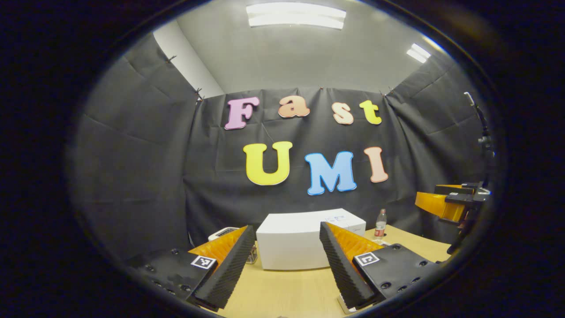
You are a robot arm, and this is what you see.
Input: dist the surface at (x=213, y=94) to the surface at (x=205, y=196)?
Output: 2159 mm
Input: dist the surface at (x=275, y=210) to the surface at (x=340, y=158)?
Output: 616 mm
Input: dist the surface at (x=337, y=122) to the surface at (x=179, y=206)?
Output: 1415 mm
